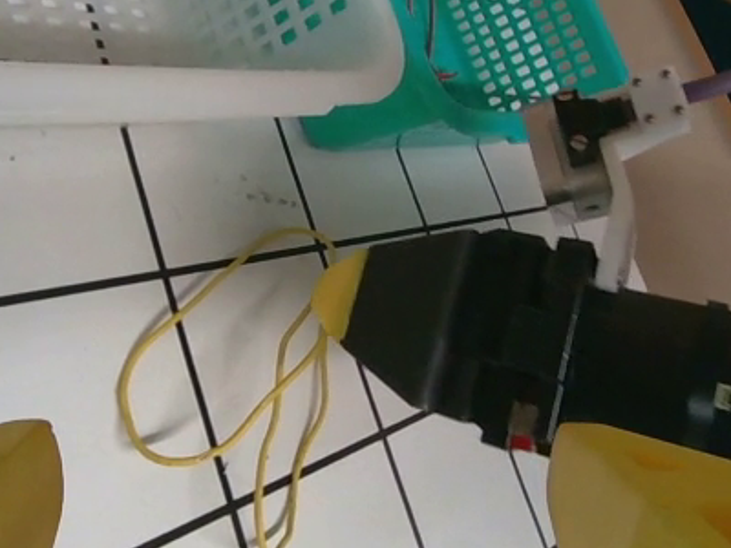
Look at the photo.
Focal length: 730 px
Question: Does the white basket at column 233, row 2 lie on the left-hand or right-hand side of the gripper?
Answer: That's left.

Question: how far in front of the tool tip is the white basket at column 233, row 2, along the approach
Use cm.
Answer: Around 28.5 centimetres forward.

